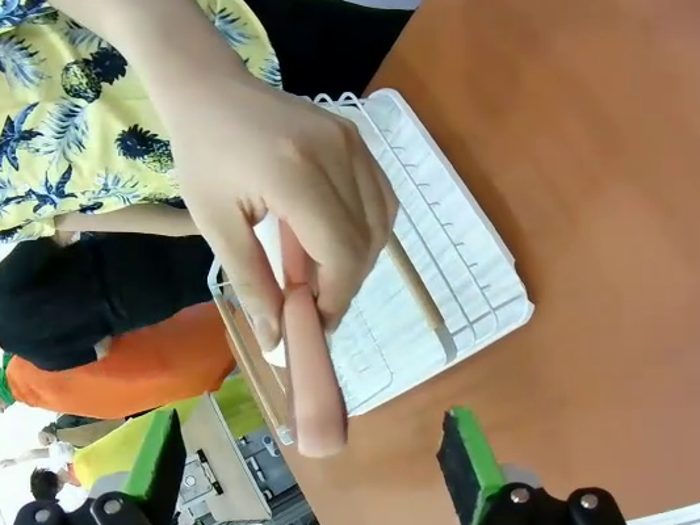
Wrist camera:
- shallower of pixel column 226, row 15 and the reddish-brown table located at column 616, row 164: the reddish-brown table located at column 616, row 164
- shallower of pixel column 524, row 377 and pixel column 665, row 488: pixel column 665, row 488
- shallower of pixel column 532, row 267 and pixel column 599, row 105: pixel column 599, row 105
- the reddish-brown table located at column 616, row 164 → pixel column 532, row 267 length: 0.143 m
- pixel column 599, row 105 distance from pixel column 489, row 54: 0.131 m
- pixel column 678, row 500 z distance from camera: 0.358 m
- straight-line distance pixel column 678, row 500 to pixel column 226, row 15: 0.751 m
